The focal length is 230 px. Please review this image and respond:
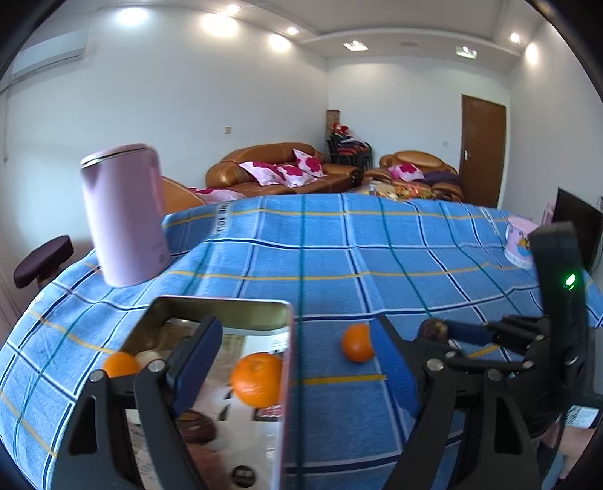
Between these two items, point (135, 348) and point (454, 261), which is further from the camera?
point (454, 261)

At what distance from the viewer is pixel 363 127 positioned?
12.019ft

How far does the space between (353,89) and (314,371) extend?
186.89 inches

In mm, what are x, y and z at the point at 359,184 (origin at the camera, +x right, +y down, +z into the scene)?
(1022, -1145, 3391)

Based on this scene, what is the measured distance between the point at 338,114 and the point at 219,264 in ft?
14.934

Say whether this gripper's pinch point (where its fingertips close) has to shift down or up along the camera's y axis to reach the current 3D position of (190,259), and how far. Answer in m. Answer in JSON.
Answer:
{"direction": "up", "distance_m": 0.032}

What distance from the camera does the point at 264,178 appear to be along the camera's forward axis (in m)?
2.149

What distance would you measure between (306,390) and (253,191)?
78.29 inches

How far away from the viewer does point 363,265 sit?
12.86 inches

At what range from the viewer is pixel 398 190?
6.160 ft

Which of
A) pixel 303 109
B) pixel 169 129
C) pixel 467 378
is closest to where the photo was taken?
pixel 467 378

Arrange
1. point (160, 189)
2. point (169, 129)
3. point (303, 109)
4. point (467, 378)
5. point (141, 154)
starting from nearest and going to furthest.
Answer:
1. point (467, 378)
2. point (141, 154)
3. point (160, 189)
4. point (169, 129)
5. point (303, 109)

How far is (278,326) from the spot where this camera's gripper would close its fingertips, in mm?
99

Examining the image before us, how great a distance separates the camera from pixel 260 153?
2559 mm

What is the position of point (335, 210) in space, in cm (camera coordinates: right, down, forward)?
(7.8, -8.8, 42.2)

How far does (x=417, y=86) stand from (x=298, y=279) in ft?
14.688

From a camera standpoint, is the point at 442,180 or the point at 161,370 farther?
the point at 442,180

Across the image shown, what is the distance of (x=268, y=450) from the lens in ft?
0.401

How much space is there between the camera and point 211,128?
2176mm

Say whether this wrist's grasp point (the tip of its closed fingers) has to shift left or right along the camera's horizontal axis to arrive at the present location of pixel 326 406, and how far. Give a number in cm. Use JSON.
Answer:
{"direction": "right", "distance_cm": 2.5}

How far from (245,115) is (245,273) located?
113.30 inches

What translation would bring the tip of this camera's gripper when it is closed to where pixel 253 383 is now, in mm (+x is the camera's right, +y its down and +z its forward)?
(-29, 54, 14)

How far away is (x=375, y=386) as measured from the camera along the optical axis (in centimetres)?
16.6

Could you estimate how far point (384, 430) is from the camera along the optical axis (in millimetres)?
129

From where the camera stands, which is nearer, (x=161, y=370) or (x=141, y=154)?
(x=161, y=370)

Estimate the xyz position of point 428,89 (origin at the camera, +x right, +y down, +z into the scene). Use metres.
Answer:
(2.336, -2.941, 2.699)

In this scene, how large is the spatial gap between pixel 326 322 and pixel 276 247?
0.567ft
